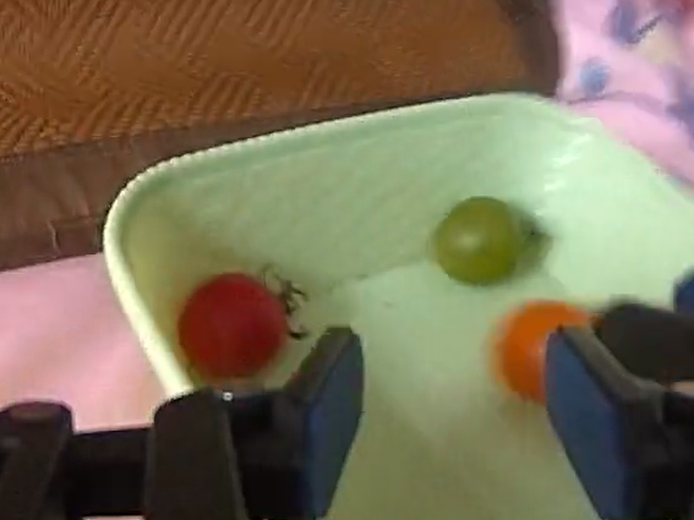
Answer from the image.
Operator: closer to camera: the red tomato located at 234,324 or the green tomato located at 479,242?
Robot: Looks like the red tomato.
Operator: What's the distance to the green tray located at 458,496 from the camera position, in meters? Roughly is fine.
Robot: It's about 0.23 meters away.
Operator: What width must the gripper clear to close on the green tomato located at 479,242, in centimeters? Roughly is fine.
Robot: Close to 3 centimeters.
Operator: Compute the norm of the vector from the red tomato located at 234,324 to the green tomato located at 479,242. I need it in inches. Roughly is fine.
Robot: Somewhere around 3 inches.
